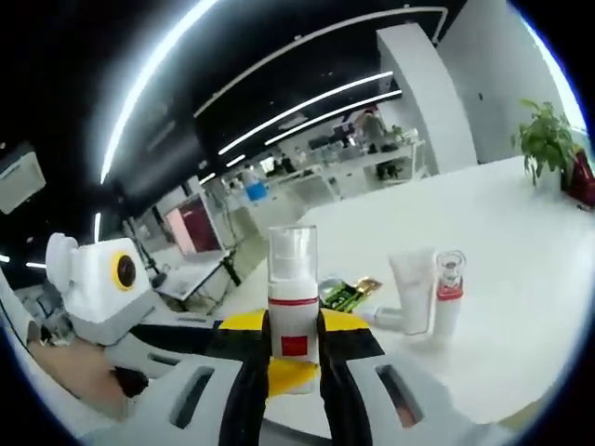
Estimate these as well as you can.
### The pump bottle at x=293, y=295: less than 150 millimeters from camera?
yes

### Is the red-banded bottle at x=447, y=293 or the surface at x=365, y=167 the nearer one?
the red-banded bottle at x=447, y=293

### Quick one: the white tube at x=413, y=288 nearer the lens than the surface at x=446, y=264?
no

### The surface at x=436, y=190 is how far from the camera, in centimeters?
75.0 centimeters

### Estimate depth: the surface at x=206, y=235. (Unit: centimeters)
68.9 centimeters

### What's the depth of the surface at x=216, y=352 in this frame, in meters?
0.061 meters

